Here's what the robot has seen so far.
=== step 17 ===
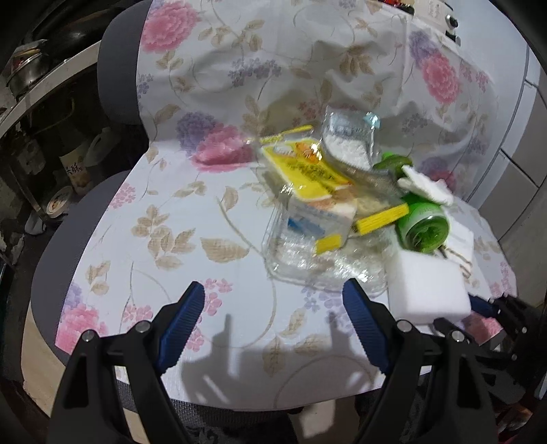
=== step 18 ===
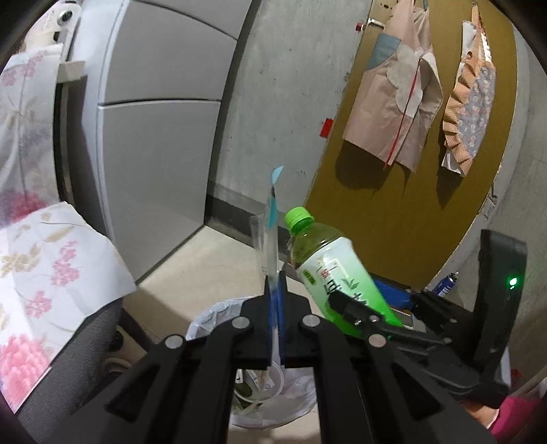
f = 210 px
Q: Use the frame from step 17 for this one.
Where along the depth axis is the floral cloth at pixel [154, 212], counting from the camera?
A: 253 mm
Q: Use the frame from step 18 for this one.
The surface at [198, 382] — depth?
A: 47 mm
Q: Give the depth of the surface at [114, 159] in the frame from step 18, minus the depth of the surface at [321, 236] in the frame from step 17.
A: 160 mm
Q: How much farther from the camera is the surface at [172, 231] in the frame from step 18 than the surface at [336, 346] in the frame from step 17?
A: 595 mm
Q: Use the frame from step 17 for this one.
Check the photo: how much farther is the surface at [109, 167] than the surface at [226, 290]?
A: 429 mm
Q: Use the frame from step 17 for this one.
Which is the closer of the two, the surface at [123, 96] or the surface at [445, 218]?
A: the surface at [445, 218]
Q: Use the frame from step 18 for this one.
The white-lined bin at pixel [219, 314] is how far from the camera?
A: 381 mm
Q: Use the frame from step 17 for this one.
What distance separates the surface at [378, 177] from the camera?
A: 194 mm
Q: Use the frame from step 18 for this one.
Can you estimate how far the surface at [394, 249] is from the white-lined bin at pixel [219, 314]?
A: 736 mm
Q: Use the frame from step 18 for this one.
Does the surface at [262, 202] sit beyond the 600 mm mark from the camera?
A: yep
